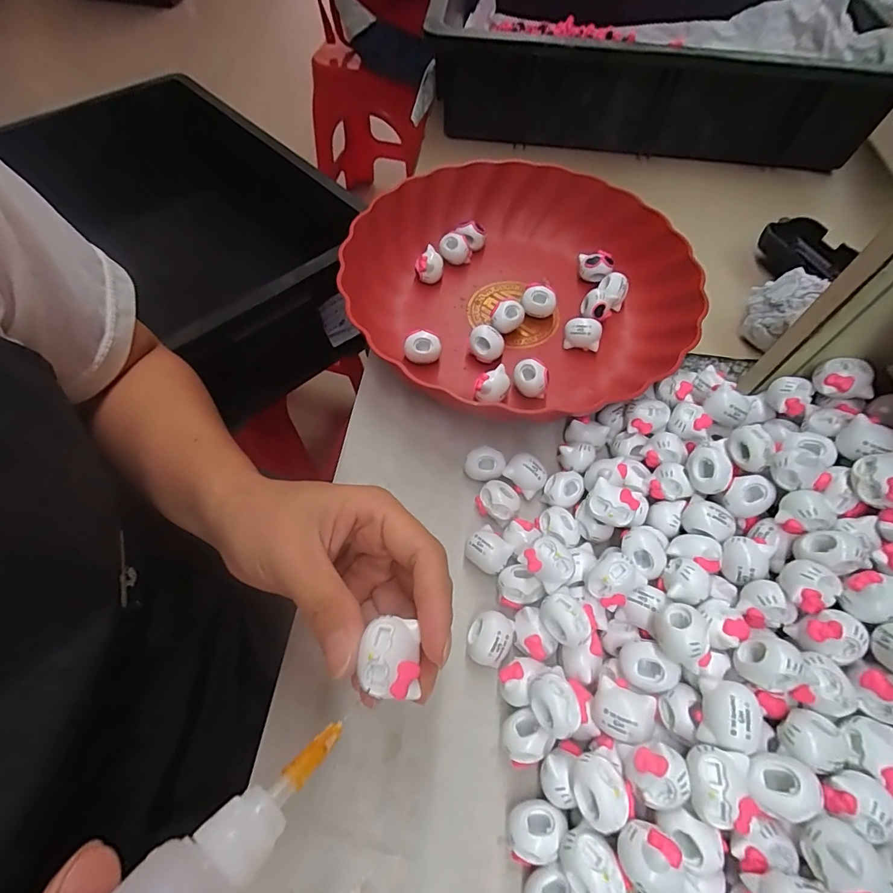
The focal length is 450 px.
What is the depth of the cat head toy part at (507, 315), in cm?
33.0
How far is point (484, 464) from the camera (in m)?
0.269
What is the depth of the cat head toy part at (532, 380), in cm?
30.2
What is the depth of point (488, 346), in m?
0.308
